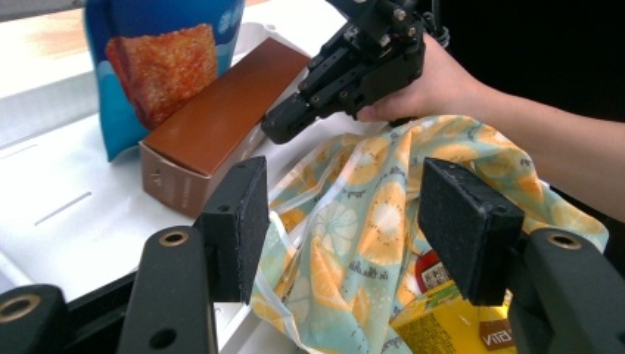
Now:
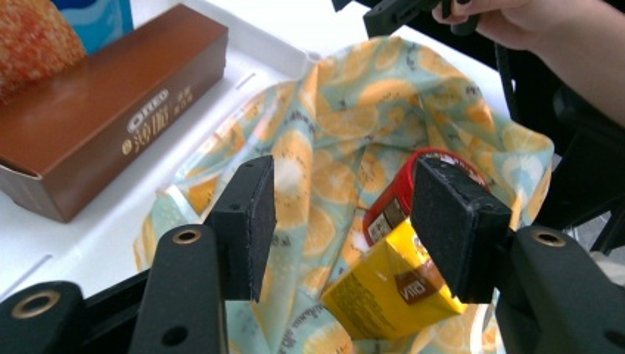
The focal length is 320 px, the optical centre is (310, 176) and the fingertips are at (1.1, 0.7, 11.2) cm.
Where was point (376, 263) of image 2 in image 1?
[463, 308]
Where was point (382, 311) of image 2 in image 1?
[455, 352]
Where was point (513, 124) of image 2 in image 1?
[565, 202]
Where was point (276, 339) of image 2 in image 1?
out of view
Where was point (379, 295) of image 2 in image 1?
[456, 338]
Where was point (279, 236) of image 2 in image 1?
[377, 270]
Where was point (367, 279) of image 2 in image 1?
[448, 321]
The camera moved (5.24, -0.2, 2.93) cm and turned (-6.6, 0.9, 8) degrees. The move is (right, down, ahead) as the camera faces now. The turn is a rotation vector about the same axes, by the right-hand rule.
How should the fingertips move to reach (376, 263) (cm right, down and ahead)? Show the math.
Match in image 1: (463, 308)
Lens distortion: small
Without the rotation = (463, 308) rotated by (6.6, -0.9, -8) degrees = (465, 245)
Shift in x = 465 - 376 = 89 px
Pixels from centre = 465 - 310 = 155 px
Depth = (focal length × move right - pixels from centre × move ahead) / shift = (320 × 5.24 - 155 × 2.93) / 89 = (1676.8 - 454.15) / 89 = 1222.65 / 89 = 13.7 cm
Right of the camera = (x - centre x) × depth / focal length = (376 - 310) × 13.7 / 320 = 2.8 cm
Down from the camera = (y - centre y) × depth / focal length = (263 - 176) × 13.7 / 320 = 3.7 cm
From the fingertips = (right, down, depth) - fingertips = (2.8, 3.7, 13.7) - (1.1, 0.7, 11.2) = (1.7, 3.0, 2.5) cm
Between the fingers? no
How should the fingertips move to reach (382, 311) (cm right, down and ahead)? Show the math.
Match in image 1: (455, 352)
Lens distortion: small
Without the rotation = (455, 352) rotated by (6.6, -0.9, -8) degrees = (461, 286)
Shift in x = 461 - 382 = 79 px
Pixels from centre = 461 - 310 = 151 px
Depth = (focal length × move right - pixels from centre × move ahead) / shift = (320 × 5.24 - 151 × 2.93) / 79 = (1676.8 - 442.43) / 79 = 1234.37 / 79 = 15.6 cm
Right of the camera = (x - centre x) × depth / focal length = (382 - 310) × 15.6 / 320 = 3.5 cm
Down from the camera = (y - centre y) × depth / focal length = (311 - 176) × 15.6 / 320 = 6.6 cm
From the fingertips = (right, down, depth) - fingertips = (3.5, 6.6, 15.6) - (1.1, 0.7, 11.2) = (2.4, 5.9, 4.4) cm
Between the fingers? no
